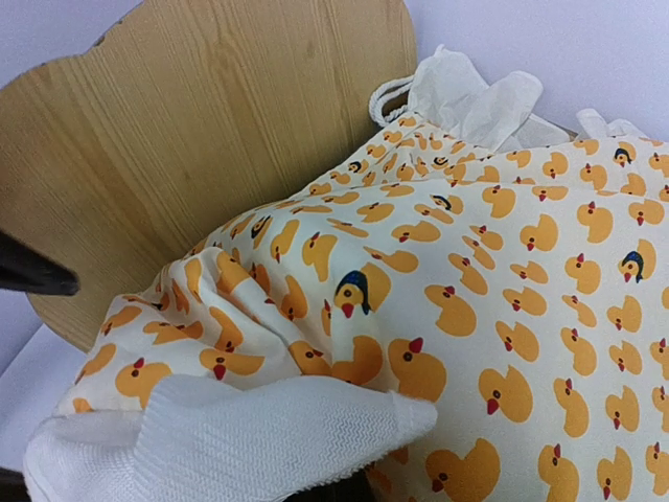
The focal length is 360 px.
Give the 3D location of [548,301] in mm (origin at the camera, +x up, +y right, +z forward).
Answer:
(-16, 72, 101)

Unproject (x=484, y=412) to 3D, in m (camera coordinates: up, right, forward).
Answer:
(-0.036, 0.036, 0.071)

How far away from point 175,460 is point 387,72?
1.090 feet

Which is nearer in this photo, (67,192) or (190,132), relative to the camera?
(67,192)

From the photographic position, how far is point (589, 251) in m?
0.11

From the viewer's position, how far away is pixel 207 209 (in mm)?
224

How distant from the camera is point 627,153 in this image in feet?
0.47

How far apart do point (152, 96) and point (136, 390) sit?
150 millimetres

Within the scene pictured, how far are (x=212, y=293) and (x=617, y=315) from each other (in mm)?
132

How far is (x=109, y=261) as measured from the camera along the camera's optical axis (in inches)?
7.18

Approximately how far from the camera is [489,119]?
0.835ft

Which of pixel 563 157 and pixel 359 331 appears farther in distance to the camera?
pixel 563 157

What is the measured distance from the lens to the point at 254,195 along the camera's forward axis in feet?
0.82

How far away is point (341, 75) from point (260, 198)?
0.380 feet

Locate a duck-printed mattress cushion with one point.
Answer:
(502, 314)

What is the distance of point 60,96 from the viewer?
0.399 feet

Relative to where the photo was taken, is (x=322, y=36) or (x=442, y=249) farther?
(x=322, y=36)

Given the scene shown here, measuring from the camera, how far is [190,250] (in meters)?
0.22
